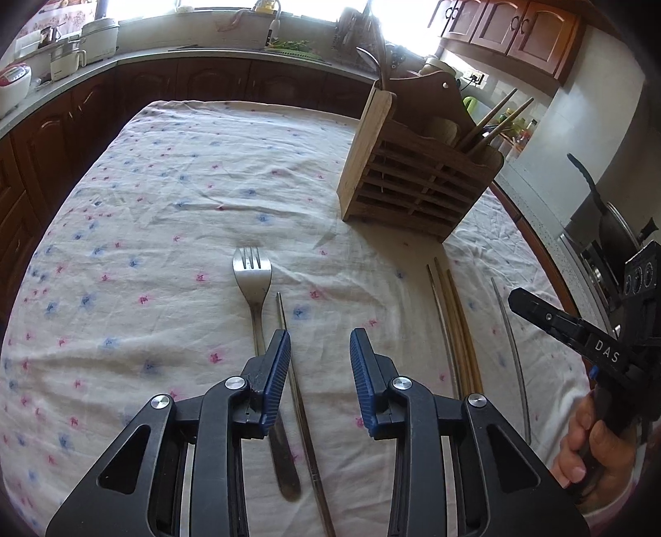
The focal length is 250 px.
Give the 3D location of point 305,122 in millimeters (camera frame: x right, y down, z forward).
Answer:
(-22, -267, 404)

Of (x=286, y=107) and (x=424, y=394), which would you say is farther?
(x=286, y=107)

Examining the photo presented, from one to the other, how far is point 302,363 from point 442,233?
0.754ft

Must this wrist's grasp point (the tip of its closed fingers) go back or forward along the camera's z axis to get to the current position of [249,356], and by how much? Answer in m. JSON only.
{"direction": "forward", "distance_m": 0.021}

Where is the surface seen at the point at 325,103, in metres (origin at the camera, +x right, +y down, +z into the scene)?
(0.037, -0.804, 1.035)

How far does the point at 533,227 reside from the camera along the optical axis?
1.395ft

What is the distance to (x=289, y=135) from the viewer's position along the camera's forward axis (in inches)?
13.99

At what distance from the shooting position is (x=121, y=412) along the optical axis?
0.10m

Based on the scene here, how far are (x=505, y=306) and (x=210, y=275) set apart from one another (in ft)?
1.09

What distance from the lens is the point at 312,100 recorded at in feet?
3.33

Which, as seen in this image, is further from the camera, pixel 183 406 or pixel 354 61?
pixel 354 61

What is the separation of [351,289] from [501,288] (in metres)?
0.23

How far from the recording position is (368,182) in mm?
225

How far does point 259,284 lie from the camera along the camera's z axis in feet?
0.56

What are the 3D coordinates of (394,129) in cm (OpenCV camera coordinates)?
(6.3, -11.8, 18.2)

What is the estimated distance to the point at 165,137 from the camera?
0.913 feet

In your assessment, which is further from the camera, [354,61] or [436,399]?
[354,61]

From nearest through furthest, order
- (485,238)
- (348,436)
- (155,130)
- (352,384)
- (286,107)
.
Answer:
1. (348,436)
2. (352,384)
3. (155,130)
4. (485,238)
5. (286,107)

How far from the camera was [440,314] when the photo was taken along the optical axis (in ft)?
0.71

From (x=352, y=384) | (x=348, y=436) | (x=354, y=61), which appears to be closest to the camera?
(x=348, y=436)

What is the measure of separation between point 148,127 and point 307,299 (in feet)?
1.22

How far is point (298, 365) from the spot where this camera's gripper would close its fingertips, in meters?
0.04

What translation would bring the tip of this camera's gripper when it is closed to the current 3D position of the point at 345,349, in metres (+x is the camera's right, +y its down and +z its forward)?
(0.019, 0.021, 0.043)

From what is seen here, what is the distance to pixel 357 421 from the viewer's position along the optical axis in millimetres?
143

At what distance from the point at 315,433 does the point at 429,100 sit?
12.22 inches

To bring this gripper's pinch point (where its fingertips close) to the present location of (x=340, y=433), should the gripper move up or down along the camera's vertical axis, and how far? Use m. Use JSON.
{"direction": "down", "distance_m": 0.067}
